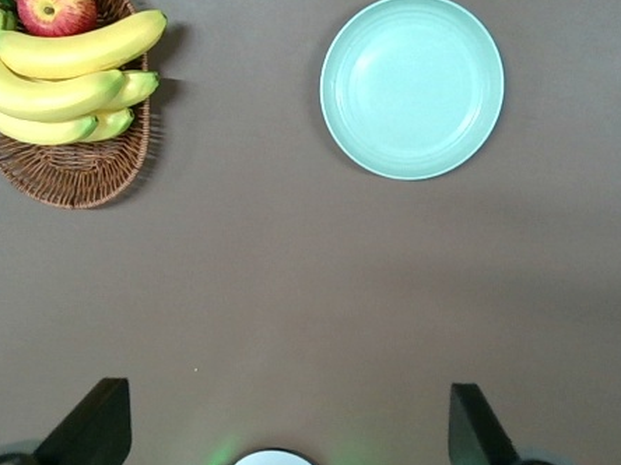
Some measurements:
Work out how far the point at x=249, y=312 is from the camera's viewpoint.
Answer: 69.5 centimetres.
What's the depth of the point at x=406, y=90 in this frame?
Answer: 60.1 centimetres.
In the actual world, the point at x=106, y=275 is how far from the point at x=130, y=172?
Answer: 15.1 centimetres.
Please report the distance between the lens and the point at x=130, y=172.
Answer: 63.1 centimetres.
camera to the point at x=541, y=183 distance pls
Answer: 61.8 centimetres.
